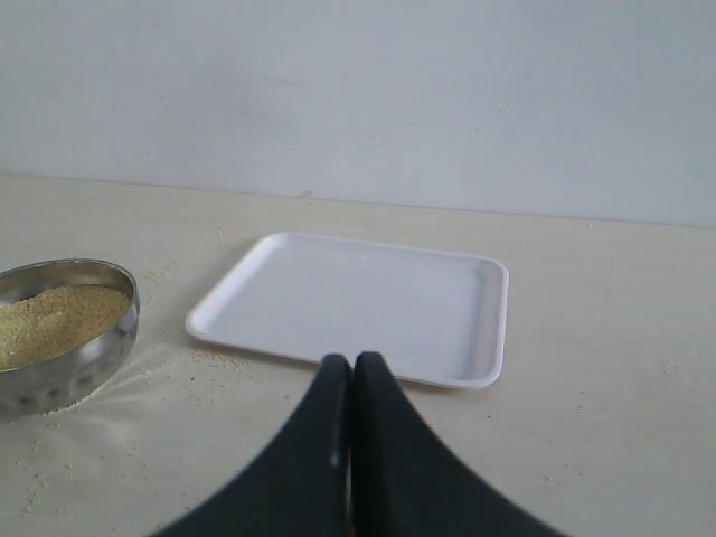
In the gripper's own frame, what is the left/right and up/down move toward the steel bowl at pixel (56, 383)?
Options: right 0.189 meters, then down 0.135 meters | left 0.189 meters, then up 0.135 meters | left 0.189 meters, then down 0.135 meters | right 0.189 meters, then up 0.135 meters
left 0.189 meters, then down 0.135 meters
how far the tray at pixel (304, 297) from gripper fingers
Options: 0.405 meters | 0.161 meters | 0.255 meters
0.405 meters
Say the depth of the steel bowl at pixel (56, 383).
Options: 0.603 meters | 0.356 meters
0.356 meters
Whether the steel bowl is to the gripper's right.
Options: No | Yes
No
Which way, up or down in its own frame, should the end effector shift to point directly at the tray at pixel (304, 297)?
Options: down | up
down
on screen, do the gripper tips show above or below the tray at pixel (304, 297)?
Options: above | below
below
